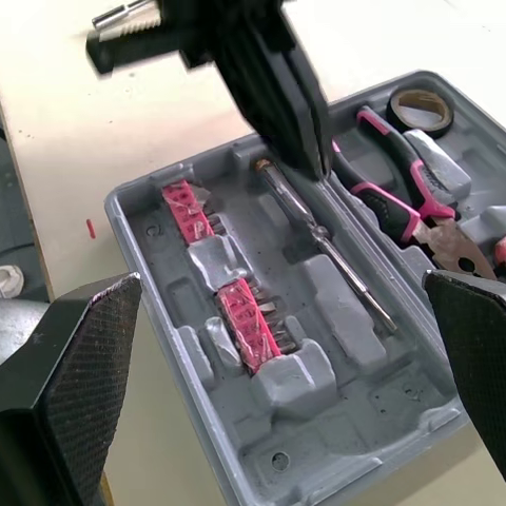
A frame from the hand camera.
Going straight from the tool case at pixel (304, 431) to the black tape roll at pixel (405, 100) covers 229 mm.
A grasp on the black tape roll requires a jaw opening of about 43 mm.
